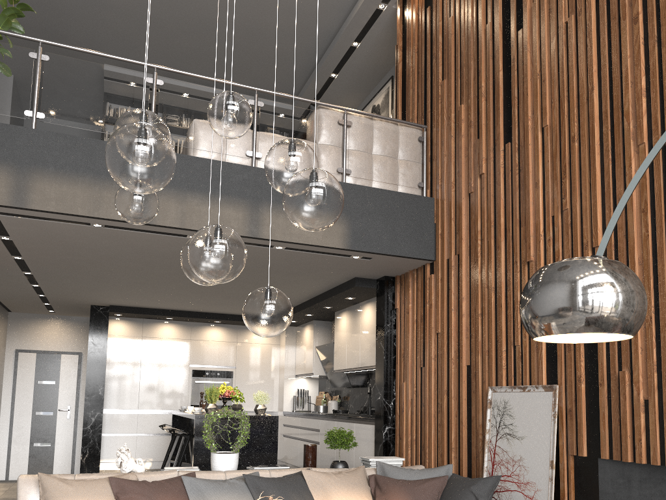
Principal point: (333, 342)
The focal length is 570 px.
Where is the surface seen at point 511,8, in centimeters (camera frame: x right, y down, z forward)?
(140, -262, 446)

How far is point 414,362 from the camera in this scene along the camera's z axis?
556 cm

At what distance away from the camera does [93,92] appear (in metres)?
4.40

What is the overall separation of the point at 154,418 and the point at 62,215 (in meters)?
5.06

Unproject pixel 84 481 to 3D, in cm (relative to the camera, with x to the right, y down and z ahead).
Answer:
(-153, 86, 352)

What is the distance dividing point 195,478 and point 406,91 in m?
4.57

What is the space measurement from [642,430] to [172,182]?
12.1 feet

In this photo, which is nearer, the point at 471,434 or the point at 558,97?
the point at 558,97

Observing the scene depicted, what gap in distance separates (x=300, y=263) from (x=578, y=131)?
8.93ft

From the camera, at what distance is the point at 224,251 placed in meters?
2.21

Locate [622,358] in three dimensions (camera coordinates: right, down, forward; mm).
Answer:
(1683, 91, 3315)

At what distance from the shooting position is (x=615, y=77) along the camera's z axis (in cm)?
347

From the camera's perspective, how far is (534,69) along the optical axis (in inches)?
164

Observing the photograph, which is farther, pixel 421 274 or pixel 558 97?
pixel 421 274

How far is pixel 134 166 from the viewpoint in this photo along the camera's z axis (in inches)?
74.1

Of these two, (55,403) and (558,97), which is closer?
(558,97)

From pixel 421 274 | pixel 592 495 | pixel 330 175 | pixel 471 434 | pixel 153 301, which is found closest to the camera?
pixel 330 175

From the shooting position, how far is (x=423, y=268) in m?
5.50

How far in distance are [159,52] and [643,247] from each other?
6.94 metres

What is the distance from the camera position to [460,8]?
5182mm

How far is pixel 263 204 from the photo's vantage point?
15.6 feet

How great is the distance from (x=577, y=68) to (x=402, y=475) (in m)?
3.07

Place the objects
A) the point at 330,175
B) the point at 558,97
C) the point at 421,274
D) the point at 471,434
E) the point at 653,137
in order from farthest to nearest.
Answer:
the point at 421,274
the point at 471,434
the point at 558,97
the point at 653,137
the point at 330,175
